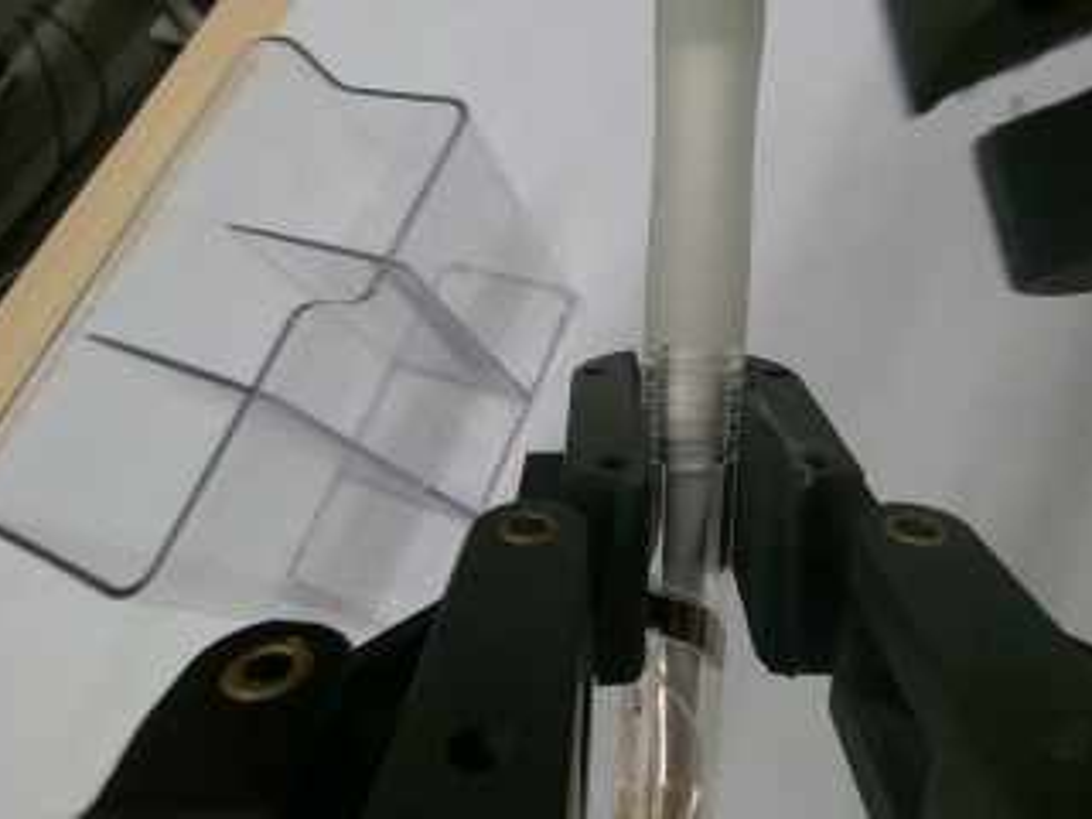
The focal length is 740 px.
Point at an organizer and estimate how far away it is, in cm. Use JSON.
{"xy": [243, 452], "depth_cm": 14.1}
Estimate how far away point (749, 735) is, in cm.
18.9
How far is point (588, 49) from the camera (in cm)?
29.8
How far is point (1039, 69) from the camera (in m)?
0.242
